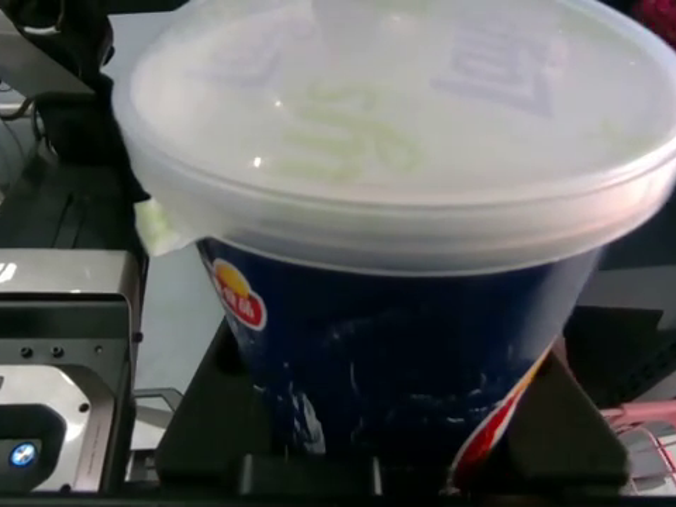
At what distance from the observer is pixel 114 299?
401 millimetres

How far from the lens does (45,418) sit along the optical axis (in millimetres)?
347

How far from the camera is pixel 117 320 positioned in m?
0.40

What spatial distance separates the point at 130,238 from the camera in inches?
17.49

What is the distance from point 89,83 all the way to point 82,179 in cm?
10.5

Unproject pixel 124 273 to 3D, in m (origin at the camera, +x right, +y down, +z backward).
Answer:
(-0.196, 0.019, -0.418)

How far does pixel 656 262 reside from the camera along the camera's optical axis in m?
0.32

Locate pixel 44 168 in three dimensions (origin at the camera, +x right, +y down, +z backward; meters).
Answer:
(-0.302, -0.088, -0.466)

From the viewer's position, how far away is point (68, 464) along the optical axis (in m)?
0.33

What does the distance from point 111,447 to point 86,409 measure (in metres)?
0.04

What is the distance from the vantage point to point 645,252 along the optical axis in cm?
33.1

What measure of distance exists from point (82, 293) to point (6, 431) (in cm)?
11.7

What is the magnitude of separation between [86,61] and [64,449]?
31.5cm

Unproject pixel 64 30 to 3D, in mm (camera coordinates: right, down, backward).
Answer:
(-221, -180, -365)

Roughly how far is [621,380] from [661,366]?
0.06 meters

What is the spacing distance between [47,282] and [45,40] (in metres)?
0.20

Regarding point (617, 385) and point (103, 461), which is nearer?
point (103, 461)

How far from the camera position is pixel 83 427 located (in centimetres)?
34.6

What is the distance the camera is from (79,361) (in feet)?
1.26
